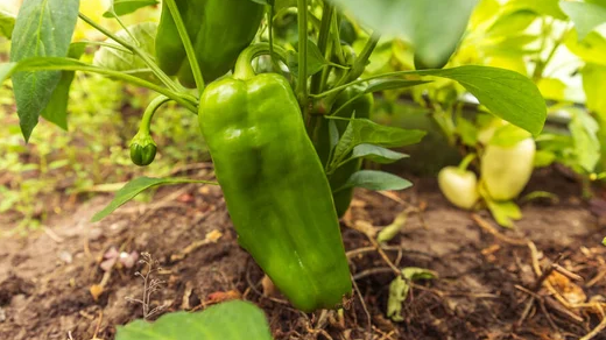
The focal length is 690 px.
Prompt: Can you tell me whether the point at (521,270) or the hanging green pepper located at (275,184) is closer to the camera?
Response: the hanging green pepper located at (275,184)

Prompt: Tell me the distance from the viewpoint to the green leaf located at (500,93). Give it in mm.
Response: around 346 millimetres

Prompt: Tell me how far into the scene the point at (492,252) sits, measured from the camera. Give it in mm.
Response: around 521 millimetres

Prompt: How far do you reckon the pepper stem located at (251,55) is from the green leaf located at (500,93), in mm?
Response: around 127 millimetres

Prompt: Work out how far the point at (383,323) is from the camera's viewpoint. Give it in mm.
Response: around 431 millimetres

